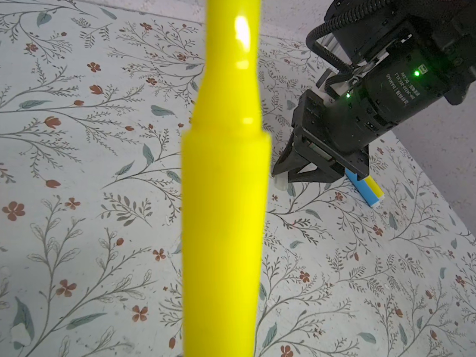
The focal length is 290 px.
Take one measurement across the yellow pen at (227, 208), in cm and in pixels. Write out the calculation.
Actual size: about 1.5 cm
Edge pixels: (182, 208), (265, 208)
Apparent size = 265 - 182 = 83 px
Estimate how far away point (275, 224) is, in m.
0.363
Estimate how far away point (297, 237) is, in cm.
36.8
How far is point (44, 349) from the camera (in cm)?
21.0
